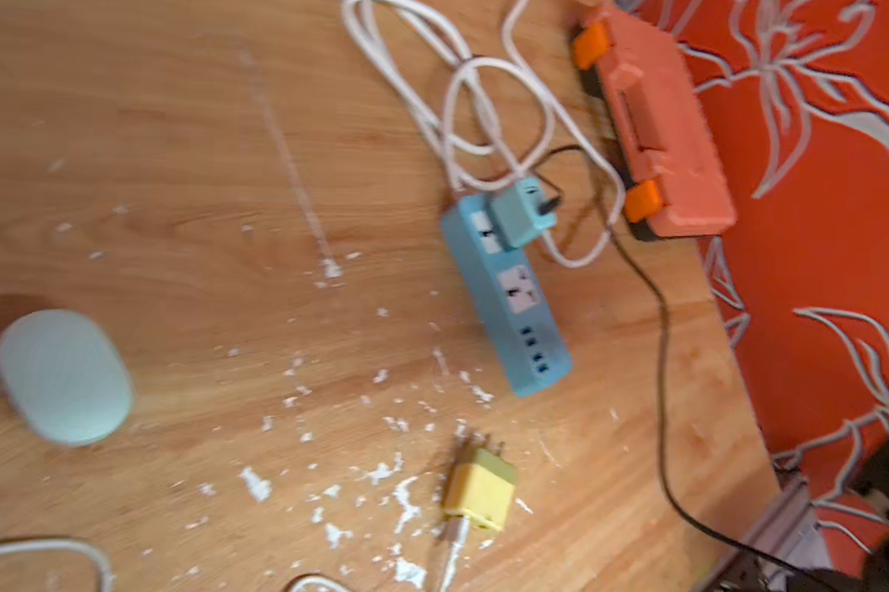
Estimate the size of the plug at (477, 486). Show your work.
Actual size ≈ 4.7 cm
Opposite edges: (449, 478), (512, 497)
Size in the image = √((512 - 449)² + (497 - 478)²) = 66 px
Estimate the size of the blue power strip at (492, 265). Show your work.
Actual size ≈ 15.7 cm
Opposite edges: (463, 198), (547, 387)
Size in the image = √((547 - 463)² + (387 - 198)²) = 207 px
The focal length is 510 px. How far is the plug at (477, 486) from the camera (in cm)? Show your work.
Distance from the camera = focal length × actual size / size in the image = 510 × 4.7 / 66 = 36.3 cm
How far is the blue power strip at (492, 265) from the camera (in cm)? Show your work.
Distance from the camera = focal length × actual size / size in the image = 510 × 15.7 / 207 = 38.7 cm
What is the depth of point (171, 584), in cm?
25.3
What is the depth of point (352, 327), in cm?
35.2
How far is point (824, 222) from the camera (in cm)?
67.4
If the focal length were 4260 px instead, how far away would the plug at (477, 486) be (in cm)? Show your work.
Distance from the camera = focal length × actual size / size in the image = 4260 × 4.7 / 66 = 303.4 cm
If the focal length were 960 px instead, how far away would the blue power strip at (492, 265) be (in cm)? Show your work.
Distance from the camera = focal length × actual size / size in the image = 960 × 15.7 / 207 = 72.8 cm
